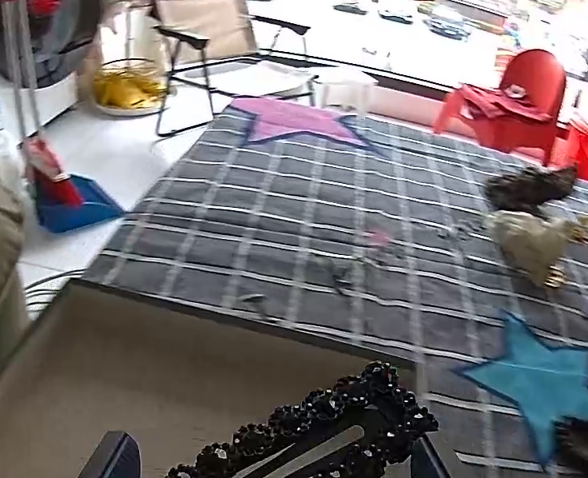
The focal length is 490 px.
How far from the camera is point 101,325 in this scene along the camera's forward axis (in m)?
0.27

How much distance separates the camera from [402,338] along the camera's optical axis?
0.31 m

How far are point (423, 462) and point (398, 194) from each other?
39.1cm

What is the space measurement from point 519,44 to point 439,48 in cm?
37.7

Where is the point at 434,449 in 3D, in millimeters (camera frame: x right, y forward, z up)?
(30, 94, -43)

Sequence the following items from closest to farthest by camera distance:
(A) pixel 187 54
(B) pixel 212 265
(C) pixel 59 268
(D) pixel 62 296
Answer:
1. (D) pixel 62 296
2. (B) pixel 212 265
3. (C) pixel 59 268
4. (A) pixel 187 54

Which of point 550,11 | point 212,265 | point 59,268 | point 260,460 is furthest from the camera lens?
point 550,11

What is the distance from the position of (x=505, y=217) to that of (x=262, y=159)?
0.785 feet

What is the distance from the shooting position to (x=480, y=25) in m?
1.95

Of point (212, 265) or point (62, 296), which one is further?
point (212, 265)

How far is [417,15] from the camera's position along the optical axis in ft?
6.49

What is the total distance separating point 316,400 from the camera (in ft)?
0.40

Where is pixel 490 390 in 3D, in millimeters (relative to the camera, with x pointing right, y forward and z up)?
(127, 286, -93)

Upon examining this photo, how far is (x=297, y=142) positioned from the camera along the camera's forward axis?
1.762ft

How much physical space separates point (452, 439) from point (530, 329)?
0.427 feet

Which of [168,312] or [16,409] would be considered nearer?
[16,409]

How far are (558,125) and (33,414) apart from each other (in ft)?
7.11

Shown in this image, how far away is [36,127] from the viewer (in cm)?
115.6

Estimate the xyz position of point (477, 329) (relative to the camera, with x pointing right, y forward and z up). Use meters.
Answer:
(0.131, 0.330, -0.061)

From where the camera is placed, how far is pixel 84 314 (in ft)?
0.88

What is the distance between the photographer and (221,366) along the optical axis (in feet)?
0.87

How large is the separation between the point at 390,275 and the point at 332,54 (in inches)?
77.94

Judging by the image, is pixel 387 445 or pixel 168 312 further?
pixel 168 312
